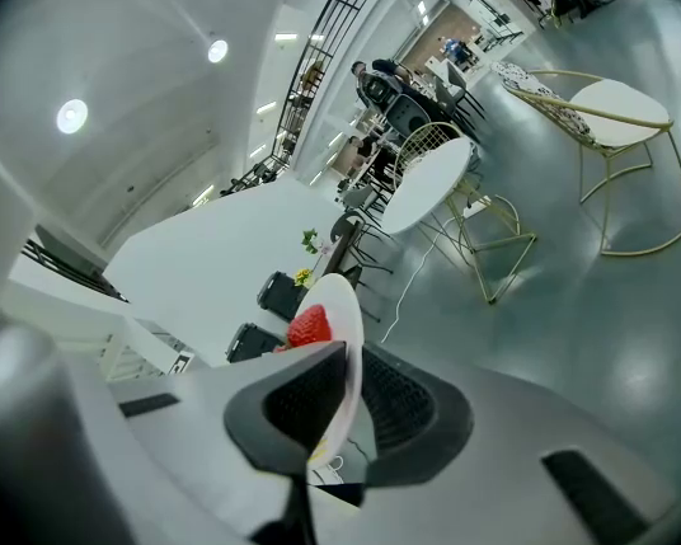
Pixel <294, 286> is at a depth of 277 cm.
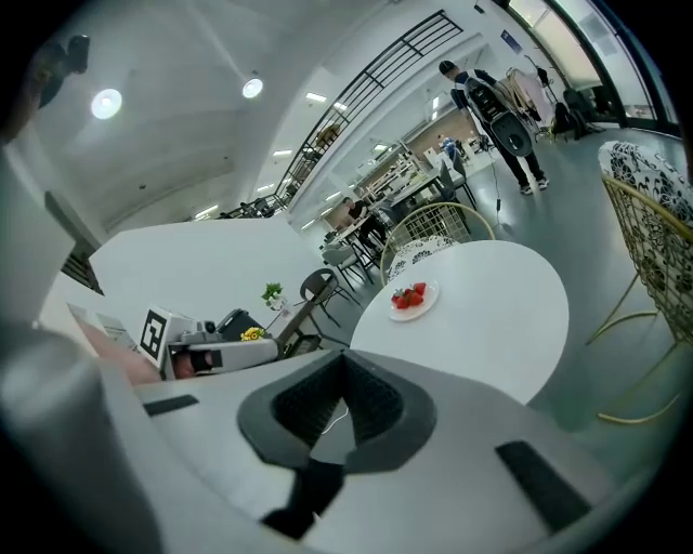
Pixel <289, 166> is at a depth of 480 cm.
